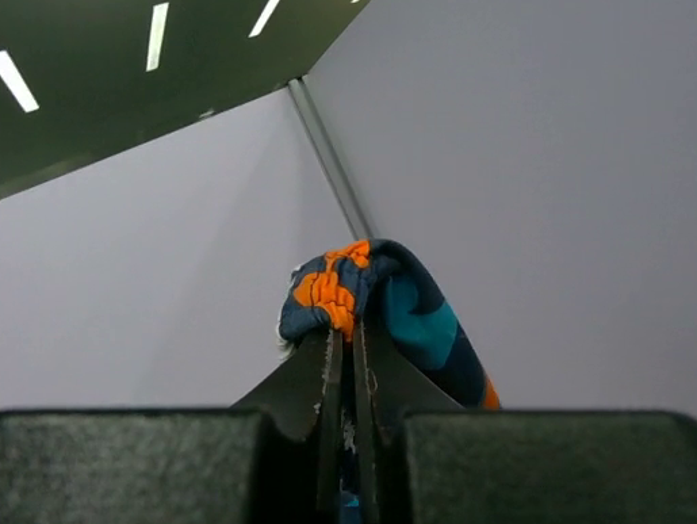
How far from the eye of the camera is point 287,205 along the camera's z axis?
73.0 cm

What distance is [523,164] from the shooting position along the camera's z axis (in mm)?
502

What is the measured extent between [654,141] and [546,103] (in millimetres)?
99

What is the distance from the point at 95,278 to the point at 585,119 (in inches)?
22.02

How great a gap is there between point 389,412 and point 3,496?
52 mm

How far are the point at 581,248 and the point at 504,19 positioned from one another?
21.9 cm

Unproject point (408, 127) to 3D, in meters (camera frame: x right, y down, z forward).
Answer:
(0.070, -0.156, 0.614)

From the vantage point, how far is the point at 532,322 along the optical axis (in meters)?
0.550

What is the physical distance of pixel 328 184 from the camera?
75.3cm

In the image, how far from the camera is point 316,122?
0.726 meters

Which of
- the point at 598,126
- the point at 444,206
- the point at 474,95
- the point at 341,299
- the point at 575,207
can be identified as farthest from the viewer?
the point at 444,206

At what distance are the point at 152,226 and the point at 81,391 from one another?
0.213 m

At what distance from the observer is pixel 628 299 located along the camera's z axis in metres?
0.454

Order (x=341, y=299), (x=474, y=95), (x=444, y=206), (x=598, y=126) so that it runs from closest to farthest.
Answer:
1. (x=341, y=299)
2. (x=598, y=126)
3. (x=474, y=95)
4. (x=444, y=206)

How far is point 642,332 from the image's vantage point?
0.452 m

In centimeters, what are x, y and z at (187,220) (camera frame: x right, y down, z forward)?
(-20.6, -5.4, 67.9)

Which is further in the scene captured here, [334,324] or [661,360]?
[661,360]

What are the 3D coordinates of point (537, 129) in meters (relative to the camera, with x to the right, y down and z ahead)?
(0.173, -0.121, 0.478)

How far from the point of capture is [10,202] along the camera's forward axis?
603 millimetres

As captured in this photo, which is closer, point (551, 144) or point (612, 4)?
point (612, 4)

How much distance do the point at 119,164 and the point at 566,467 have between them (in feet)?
2.279

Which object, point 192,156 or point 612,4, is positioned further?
point 192,156

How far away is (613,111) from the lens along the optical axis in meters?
0.418
